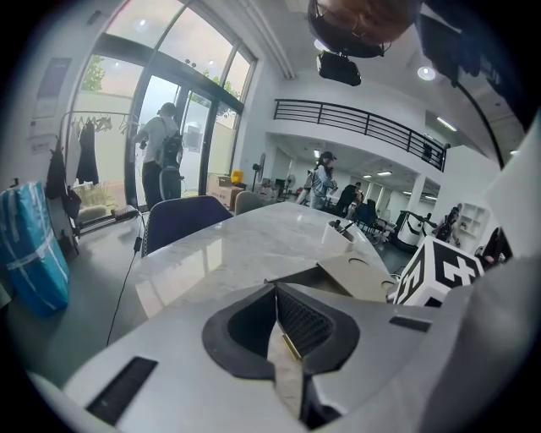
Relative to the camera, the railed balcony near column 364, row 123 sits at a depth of 262.4 centimeters.
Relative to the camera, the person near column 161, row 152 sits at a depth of 94.7 centimeters.
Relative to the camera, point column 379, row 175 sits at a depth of 443.2 centimeters.
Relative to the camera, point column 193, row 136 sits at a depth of 205.0 centimeters.
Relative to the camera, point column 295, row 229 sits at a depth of 56.8 centimeters.
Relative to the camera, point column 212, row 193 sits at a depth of 267.6 centimeters.
